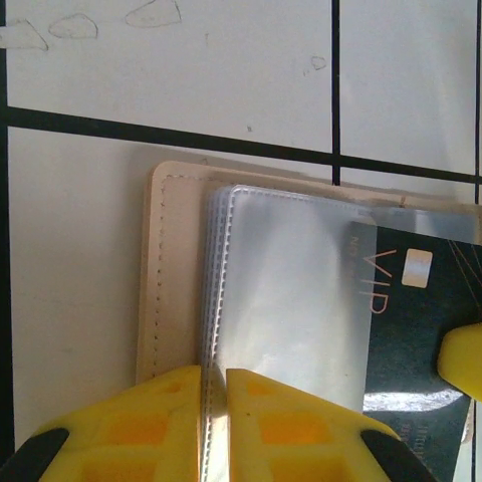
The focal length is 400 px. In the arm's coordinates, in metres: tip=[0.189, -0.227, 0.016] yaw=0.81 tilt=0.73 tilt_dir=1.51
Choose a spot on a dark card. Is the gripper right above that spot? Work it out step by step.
Dark card: pixel (429, 291)
Where the gripper would land: (189, 376)
Offset right in the picture: about 0.070 m
Offset up in the picture: about 0.020 m
Picture right, in the arm's axes = (cos(yaw), sin(yaw)) = (cos(0.81), sin(0.81)) = (0.689, 0.724)
Picture up, in the arm's axes = (-sin(yaw), cos(yaw)) = (-0.724, 0.689)
Move = offset right * picture right + offset up * picture up = 0.070 * (0.689, 0.724) + 0.020 * (-0.724, 0.689) = (0.034, 0.064) m
Target = tip + move = (0.189, -0.227) + (0.034, 0.064) = (0.223, -0.163) m
Distance to move = sqrt(0.034^2 + 0.064^2) = 0.072 m
Lined up (within 0.02 m)? 0.072 >= 0.02, so no
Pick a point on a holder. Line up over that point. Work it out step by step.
Holder: pixel (173, 271)
Where the gripper would land: (189, 376)
Offset right in the picture: about -0.006 m
Offset up in the picture: about 0.028 m
Picture right, in the arm's axes = (cos(yaw), sin(yaw)) = (cos(0.81), sin(0.81)) = (0.689, 0.724)
Picture up, in the arm's axes = (-sin(yaw), cos(yaw)) = (-0.724, 0.689)
Move = offset right * picture right + offset up * picture up = -0.006 * (0.689, 0.724) + 0.028 * (-0.724, 0.689) = (-0.024, 0.015) m
Target = tip + move = (0.189, -0.227) + (-0.024, 0.015) = (0.165, -0.212) m
Distance to move = sqrt((-0.024)^2 + 0.015^2) = 0.028 m
Already lined up (within 0.02 m)? 0.028 >= 0.02, so no
